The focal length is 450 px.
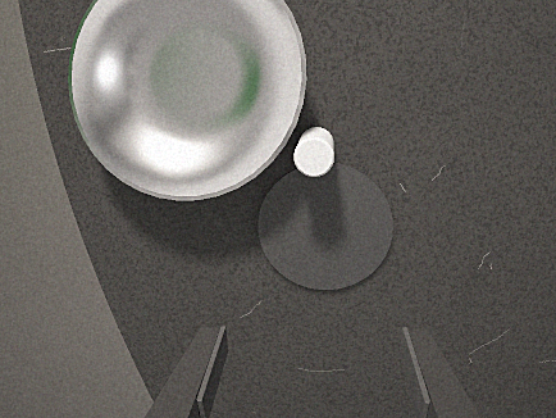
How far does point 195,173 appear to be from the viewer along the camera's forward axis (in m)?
0.309

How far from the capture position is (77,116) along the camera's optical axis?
0.286 metres

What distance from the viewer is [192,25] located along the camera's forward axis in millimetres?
294

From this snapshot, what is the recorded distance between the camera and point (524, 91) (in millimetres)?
283

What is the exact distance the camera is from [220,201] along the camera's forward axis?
336 millimetres

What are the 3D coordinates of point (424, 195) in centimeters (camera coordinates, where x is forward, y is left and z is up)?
(31.6, -10.7, 1.0)

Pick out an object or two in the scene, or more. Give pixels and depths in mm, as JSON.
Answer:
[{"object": "bowl", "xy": [187, 75], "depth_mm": 305}, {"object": "cylinder", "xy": [314, 151], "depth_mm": 266}, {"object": "coaster", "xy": [326, 227], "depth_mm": 328}]

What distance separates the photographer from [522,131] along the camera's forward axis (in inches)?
11.49

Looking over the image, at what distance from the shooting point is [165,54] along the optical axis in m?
0.302

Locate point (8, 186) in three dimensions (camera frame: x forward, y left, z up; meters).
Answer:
(1.041, 0.713, 0.060)

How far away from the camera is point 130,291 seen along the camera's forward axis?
1.220ft
